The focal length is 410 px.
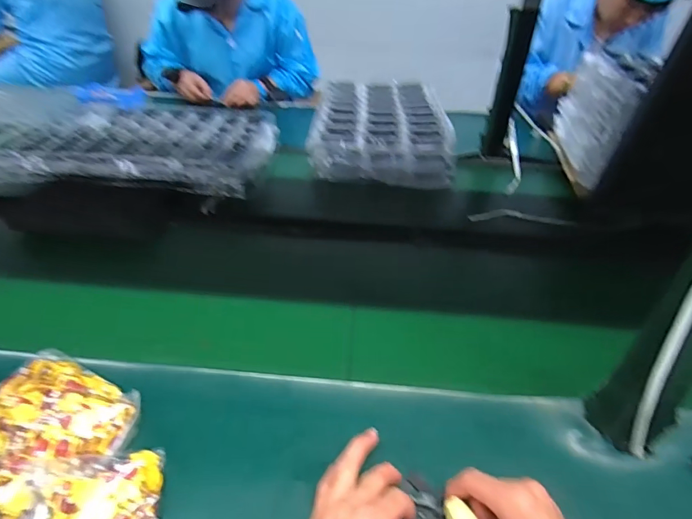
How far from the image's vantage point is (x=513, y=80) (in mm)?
851

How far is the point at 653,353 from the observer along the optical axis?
355 millimetres

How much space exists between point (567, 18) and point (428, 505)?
1363 mm

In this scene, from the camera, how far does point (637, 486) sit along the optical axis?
1.310 ft

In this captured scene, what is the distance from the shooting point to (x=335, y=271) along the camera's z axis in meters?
0.81

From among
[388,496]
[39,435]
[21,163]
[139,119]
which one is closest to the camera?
[388,496]

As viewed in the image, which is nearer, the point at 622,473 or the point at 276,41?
the point at 622,473

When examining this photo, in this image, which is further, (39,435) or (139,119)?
(139,119)

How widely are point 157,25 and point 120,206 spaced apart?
2.606 feet

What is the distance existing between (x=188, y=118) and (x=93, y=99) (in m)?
0.30

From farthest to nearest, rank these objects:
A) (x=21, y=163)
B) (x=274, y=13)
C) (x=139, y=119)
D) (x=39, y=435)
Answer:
(x=274, y=13) > (x=139, y=119) > (x=21, y=163) > (x=39, y=435)

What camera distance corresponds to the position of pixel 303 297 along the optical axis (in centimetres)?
81.0

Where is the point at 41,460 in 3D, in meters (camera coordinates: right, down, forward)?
(-0.272, 0.180, 0.368)

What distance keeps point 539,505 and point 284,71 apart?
1267 mm

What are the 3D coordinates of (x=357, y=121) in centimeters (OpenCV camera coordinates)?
(2.5, -30.7, 91.9)

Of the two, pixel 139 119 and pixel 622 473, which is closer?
pixel 622 473

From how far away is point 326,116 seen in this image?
94.7 cm

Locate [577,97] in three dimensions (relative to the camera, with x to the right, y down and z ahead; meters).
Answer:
(0.503, -0.354, 0.902)

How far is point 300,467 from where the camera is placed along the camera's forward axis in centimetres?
39.7

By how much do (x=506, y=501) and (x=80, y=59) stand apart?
2269mm

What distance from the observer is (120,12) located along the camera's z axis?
221.8 centimetres

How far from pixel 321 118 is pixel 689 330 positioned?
77.1 cm

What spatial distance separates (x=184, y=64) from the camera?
4.022 ft
